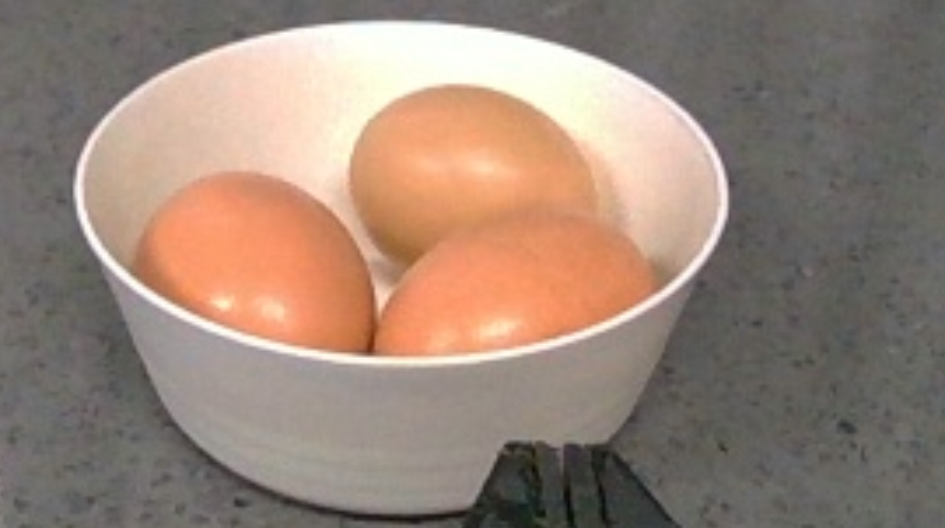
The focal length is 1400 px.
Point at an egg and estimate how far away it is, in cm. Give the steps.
Position in the image: (243, 250)
Edges: (154, 212), (372, 299)
Span in pixels = √((372 − 154)² + (299 − 212)²) = 235 px
True span ≈ 4.3 cm
Depth = focal length × true span / span in pixels = 1400 × 4.3 / 235 = 25.6 cm
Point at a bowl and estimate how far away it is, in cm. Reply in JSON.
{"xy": [365, 435], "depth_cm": 22.1}
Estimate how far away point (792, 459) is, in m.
0.260
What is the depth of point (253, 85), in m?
0.295
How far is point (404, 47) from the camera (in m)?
0.305
